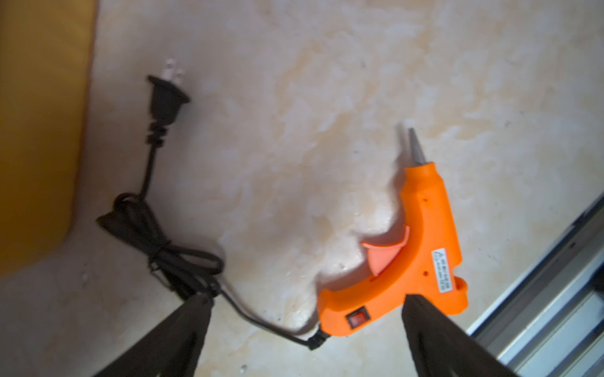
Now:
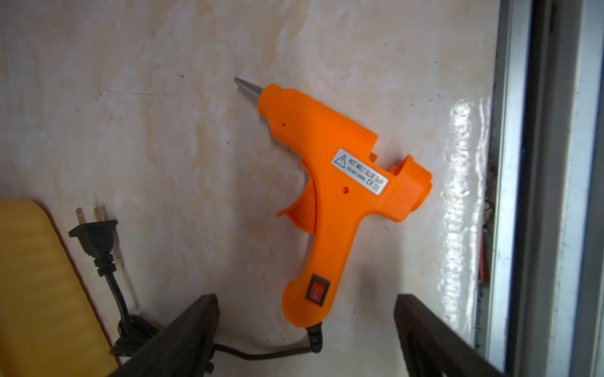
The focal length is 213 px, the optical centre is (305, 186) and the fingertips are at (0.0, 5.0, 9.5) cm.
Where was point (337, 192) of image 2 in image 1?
[420, 270]
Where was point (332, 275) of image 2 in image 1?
[374, 315]
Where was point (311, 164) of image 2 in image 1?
[419, 239]
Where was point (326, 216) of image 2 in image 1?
[402, 278]
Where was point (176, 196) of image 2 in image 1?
[275, 143]
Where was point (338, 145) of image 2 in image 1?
[443, 245]
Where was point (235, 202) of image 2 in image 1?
[324, 197]
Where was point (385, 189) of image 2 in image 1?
[446, 293]
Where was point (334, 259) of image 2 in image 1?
[383, 306]
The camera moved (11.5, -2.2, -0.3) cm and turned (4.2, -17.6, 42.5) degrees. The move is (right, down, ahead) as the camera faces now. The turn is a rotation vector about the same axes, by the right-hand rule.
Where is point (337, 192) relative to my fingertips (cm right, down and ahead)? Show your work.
Same point in image 1: (420, 270)
Lens distortion: small
Without the rotation = (420, 270) rotated by (-4.2, 17.6, -42.5) degrees = (570, 153)
Disparity in x = 570 - 337 = 233 px
Pixels from centre = 570 - 305 = 265 px
Depth = (focal length * move right - pixels from centre * move ahead) / disparity = (213 * 11.5 - 265 * (-0.3)) / 233 = (2449.5 - (-79.5)) / 233 = 2529 / 233 = 10.9 cm
Right of the camera = (x - centre x) * depth / focal length = (337 - 305) * 10.9 / 213 = 1.6 cm
Down from the camera = (y - centre y) * depth / focal length = (192 - 186) * 10.9 / 213 = 0.3 cm
From the fingertips = (right, down, depth) - fingertips = (1.6, 0.3, 10.9) - (0.0, 5.0, 9.5) = (1.6, -4.7, 1.4) cm
Between the fingers? no
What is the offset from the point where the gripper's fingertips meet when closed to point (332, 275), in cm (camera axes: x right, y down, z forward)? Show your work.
Same point in image 1: (374, 315)
Lens distortion: small
Without the rotation = (374, 315) rotated by (-4.2, 17.6, -42.5) degrees = (561, 238)
Disparity in x = 561 - 332 = 229 px
Pixels from centre = 561 - 305 = 256 px
Depth = (focal length * move right - pixels from centre * move ahead) / disparity = (213 * 11.5 - 256 * (-0.3)) / 229 = (2449.5 - (-76.8)) / 229 = 2526.3 / 229 = 11.0 cm
Right of the camera ≈ 1.4 cm
Down from the camera ≈ 4.3 cm
From the fingertips = (right, down, depth) - fingertips = (1.4, 4.3, 11.0) - (0.0, 5.0, 9.5) = (1.4, -0.7, 1.5) cm
Between the fingers? no
